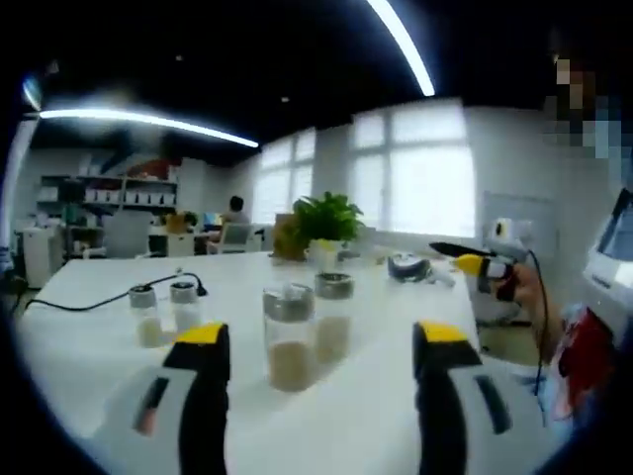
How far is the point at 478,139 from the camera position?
1.72 m

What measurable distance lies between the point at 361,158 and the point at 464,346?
2883 millimetres

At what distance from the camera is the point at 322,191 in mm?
3092

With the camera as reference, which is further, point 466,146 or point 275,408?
point 466,146

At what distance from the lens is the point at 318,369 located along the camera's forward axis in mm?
241

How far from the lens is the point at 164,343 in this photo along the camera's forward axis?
0.722 feet

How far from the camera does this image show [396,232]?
7.854 ft

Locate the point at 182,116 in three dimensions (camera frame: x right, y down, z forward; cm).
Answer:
(-240.3, -204.3, 250.2)

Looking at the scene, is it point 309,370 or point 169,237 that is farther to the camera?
point 169,237

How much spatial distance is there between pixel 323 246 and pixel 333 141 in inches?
100.17

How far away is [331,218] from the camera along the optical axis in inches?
38.57

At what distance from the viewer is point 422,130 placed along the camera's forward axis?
2148mm

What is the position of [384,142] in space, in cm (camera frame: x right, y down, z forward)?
(82.3, -122.9, 247.7)

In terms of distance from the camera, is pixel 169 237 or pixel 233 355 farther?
pixel 169 237

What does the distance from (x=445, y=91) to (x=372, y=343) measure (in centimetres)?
303.6

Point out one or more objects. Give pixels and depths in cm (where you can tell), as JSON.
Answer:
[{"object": "white table", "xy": [376, 396], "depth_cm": 18.3}, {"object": "potted plant", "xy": [321, 222], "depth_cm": 98.9}, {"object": "black cable", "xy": [79, 309]}]

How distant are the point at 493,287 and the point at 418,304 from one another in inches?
10.35

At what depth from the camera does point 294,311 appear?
0.636ft
